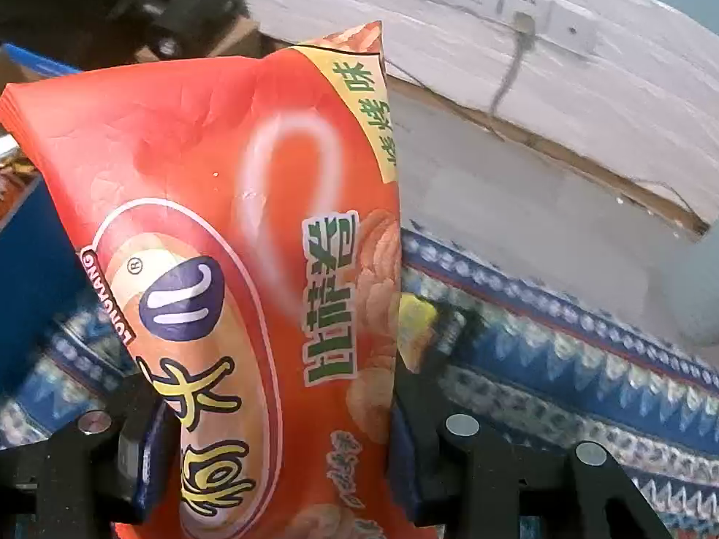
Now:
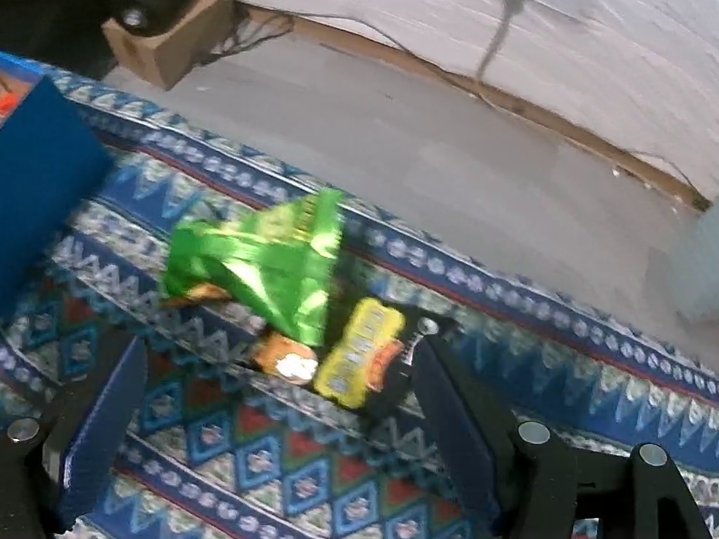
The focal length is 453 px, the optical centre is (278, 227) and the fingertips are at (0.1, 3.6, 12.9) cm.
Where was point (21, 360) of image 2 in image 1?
[83, 350]
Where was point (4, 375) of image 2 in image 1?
[64, 365]
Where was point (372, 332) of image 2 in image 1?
[410, 322]
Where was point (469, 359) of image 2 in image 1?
[491, 350]
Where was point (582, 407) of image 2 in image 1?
[591, 393]
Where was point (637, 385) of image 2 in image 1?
[639, 373]
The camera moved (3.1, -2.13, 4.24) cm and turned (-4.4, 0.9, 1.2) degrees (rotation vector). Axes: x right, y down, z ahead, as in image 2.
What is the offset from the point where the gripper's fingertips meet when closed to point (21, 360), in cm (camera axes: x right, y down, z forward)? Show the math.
Same point in image 1: (83, 350)
Lens distortion: too large to triangulate
Estimated depth ≈ 27.9 cm
Right of the camera ≈ -18.6 cm
Down from the camera ≈ 9.6 cm
Offset = (right, down, depth) − fingertips = (-18.6, 9.6, 27.9) − (0.1, 3.6, 12.9) = (-18.7, 6.0, 15.0) cm
Would closing now pinch that exact spot? no
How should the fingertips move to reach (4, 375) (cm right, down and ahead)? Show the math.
Same point in image 1: (64, 365)
Lens distortion: too large to triangulate
Estimated depth ≈ 27.5 cm
Right of the camera ≈ -20.1 cm
Down from the camera ≈ 10.9 cm
Offset = (right, down, depth) − fingertips = (-20.1, 10.9, 27.5) − (0.1, 3.6, 12.9) = (-20.2, 7.3, 14.6) cm
Would closing now pinch that exact spot? no
